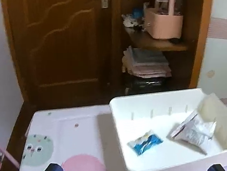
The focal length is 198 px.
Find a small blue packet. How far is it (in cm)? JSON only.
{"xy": [144, 144], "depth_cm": 49.8}
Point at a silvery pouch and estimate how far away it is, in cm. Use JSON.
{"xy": [193, 131], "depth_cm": 49.3}
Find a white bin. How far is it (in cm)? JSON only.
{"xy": [198, 168], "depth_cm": 41.7}
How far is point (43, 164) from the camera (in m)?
0.457
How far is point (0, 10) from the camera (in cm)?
108.3
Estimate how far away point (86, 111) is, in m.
0.625
